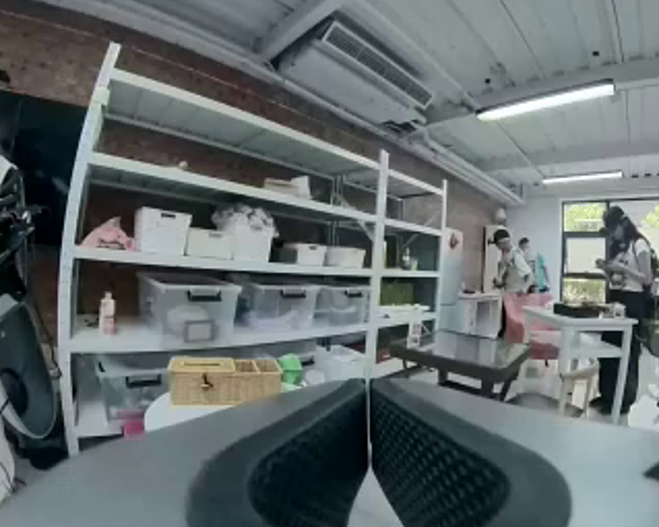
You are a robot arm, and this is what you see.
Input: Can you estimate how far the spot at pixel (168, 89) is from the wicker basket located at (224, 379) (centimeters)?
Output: roughly 139.0 cm
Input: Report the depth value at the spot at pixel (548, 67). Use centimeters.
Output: roughly 195.1 cm
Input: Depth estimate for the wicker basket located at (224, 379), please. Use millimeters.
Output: roughly 810 mm
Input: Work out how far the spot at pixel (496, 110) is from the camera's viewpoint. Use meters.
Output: roughly 2.241 m
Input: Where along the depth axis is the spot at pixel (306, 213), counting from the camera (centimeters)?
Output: roughly 237.1 cm
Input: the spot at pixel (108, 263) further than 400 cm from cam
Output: nope
